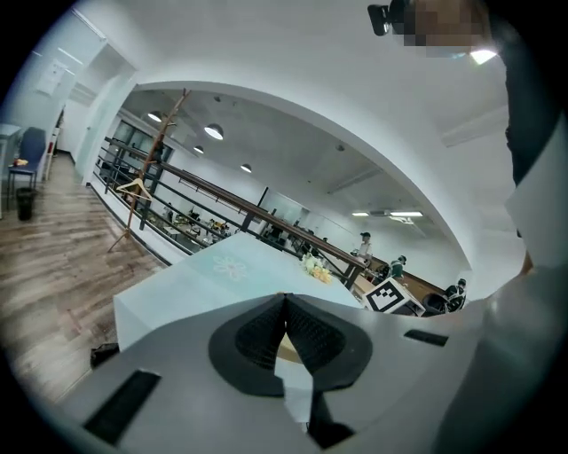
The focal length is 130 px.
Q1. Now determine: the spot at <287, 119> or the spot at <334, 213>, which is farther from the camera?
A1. spot at <334, 213>

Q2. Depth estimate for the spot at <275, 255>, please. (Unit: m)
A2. 0.97

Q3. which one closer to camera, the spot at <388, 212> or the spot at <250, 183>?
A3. spot at <388, 212>

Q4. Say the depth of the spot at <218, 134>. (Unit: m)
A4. 2.64

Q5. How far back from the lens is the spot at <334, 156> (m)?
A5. 3.69

